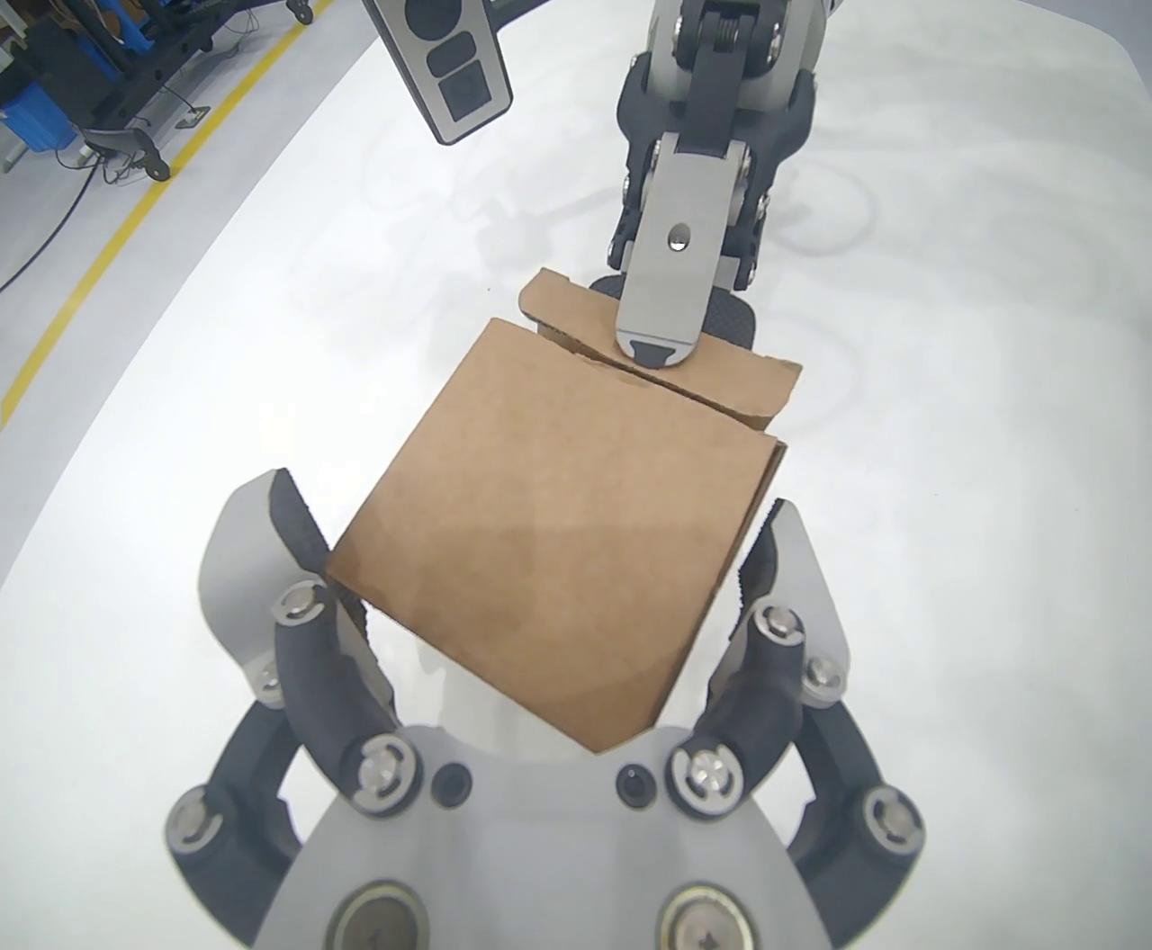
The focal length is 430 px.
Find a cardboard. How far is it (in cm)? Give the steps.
Pixel: (558, 523)
Opposite edges: (471, 670), (669, 370)
Span in the image = √((669 − 471)² + (670 − 370)²) = 359 px
Physical span ≈ 8.4 cm
Depth = focal length × physical span / span in the image = 430 × 8.4 / 359 = 10.1 cm
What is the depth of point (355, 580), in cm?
9.4
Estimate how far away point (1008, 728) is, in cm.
13.9
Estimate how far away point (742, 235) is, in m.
0.14
